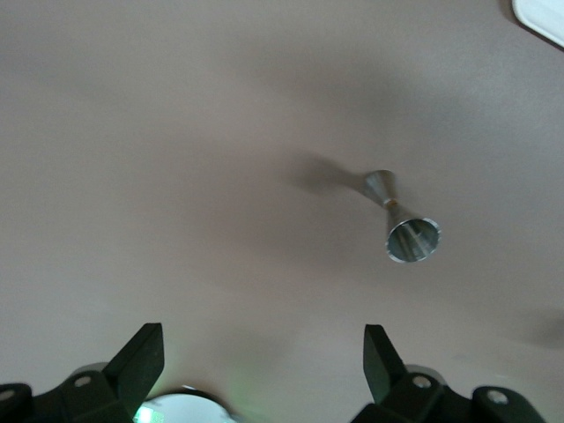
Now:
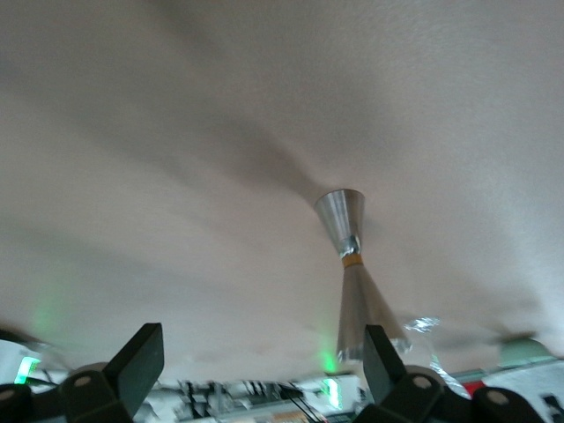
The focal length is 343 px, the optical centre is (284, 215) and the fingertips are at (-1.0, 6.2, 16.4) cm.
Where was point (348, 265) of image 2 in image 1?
[388, 207]
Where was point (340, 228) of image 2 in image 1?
[380, 193]
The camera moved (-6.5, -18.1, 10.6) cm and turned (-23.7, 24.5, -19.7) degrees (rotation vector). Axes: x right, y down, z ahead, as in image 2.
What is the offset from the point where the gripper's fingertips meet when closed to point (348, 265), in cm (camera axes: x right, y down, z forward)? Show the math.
Match in image 1: (388, 207)
Lens distortion: small
With the camera's turn undone = (388, 207) rotated by (23.7, -24.5, 19.7) degrees = (263, 72)
Disparity in y = 72 - 265 = -193 px
Pixels from centre = 72 - 215 = -143 px
Depth = (focal length * move down - pixels from centre * move ahead) / disparity = (343 * (-18.1) - (-143) * 10.6) / (-193) = (-6208.3 - (-1515.8)) / (-193) = -4692.5 / (-193) = 24.3 cm
Right of the camera = (x - centre x) * depth / focal length = (348 - 284) * 24.3 / 343 = 4.5 cm
Down from the camera = (y - centre y) * depth / focal length = (265 - 215) * 24.3 / 343 = 3.5 cm
Offset = (right, down, depth) - fingertips = (4.5, 3.5, 24.3) - (-1.0, 6.2, 16.4) = (5.5, -2.7, 7.9) cm
Is that point where the fingertips would close? no
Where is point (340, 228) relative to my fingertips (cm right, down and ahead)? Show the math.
Match in image 1: (380, 193)
Lens distortion: small
With the camera's turn undone = (380, 193) rotated by (23.7, -24.5, 19.7) degrees = (262, 53)
Disparity in y = 53 - 228 = -175 px
Pixels from centre = 53 - 215 = -162 px
Depth = (focal length * move down - pixels from centre * move ahead) / disparity = (343 * (-18.1) - (-162) * 10.6) / (-175) = (-6208.3 - (-1717.2)) / (-175) = -4491.1 / (-175) = 25.7 cm
Right of the camera = (x - centre x) * depth / focal length = (340 - 284) * 25.7 / 343 = 4.2 cm
Down from the camera = (y - centre y) * depth / focal length = (228 - 215) * 25.7 / 343 = 1.0 cm
Offset = (right, down, depth) - fingertips = (4.2, 1.0, 25.7) - (-1.0, 6.2, 16.4) = (5.2, -5.2, 9.3) cm
Is that point where the fingertips would close? no
